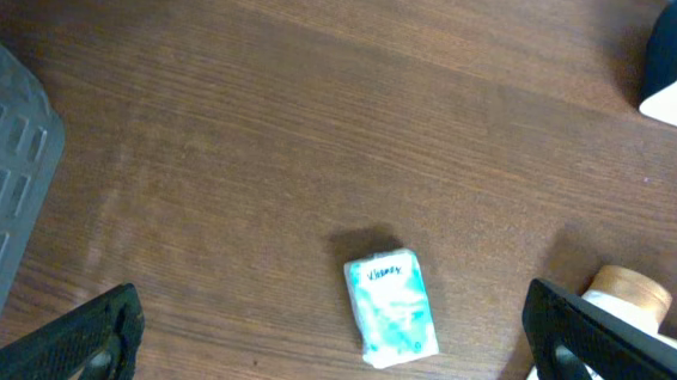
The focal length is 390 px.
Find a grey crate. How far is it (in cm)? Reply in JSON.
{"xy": [6, 123], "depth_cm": 21.4}
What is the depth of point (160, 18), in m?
0.331
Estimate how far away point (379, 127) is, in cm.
33.6
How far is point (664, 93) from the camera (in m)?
0.338
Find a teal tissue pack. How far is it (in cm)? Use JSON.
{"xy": [384, 277], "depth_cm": 28.2}
